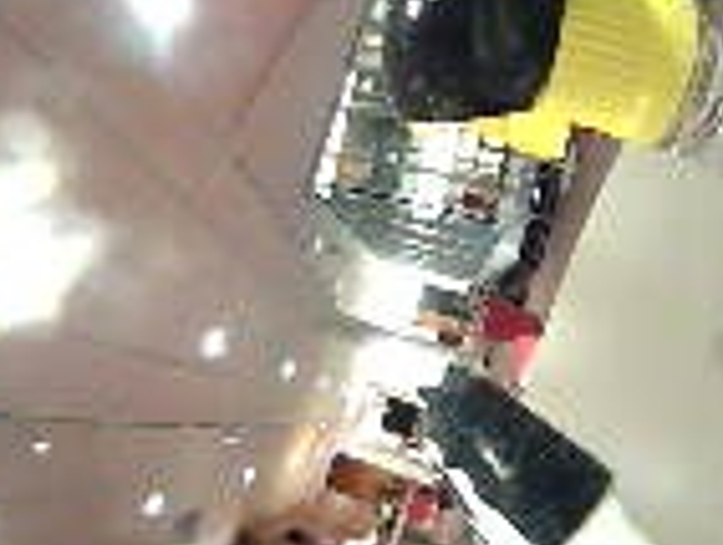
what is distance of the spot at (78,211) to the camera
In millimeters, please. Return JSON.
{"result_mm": 1918}
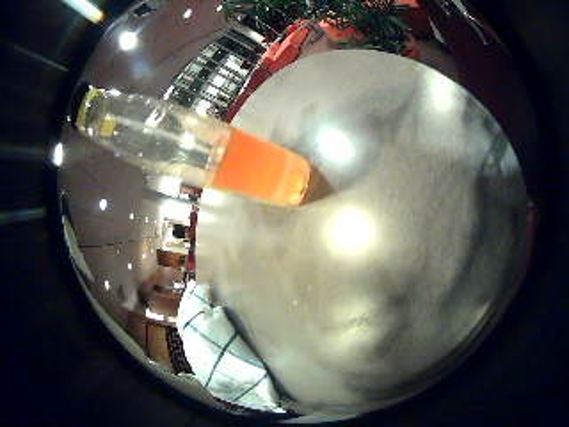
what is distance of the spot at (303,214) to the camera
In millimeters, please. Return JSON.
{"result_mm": 90}
